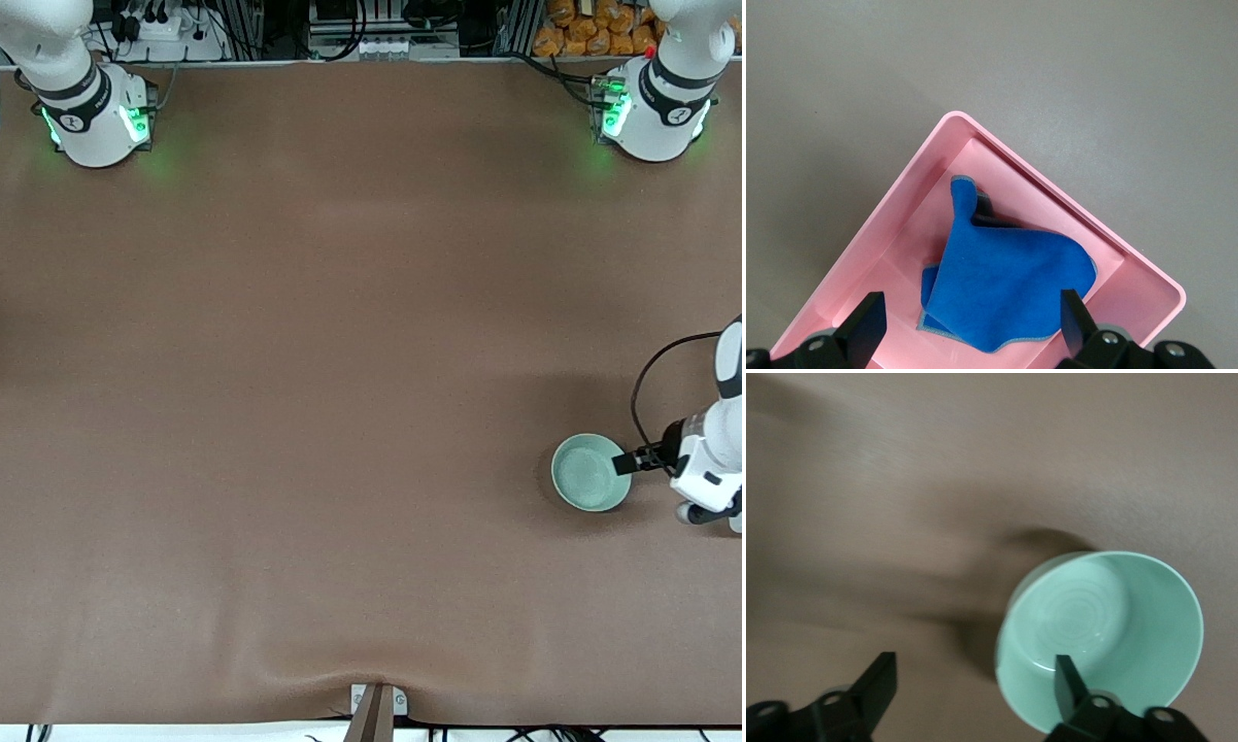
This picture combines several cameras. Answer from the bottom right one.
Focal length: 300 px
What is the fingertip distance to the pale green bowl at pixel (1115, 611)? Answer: roughly 4.3 inches
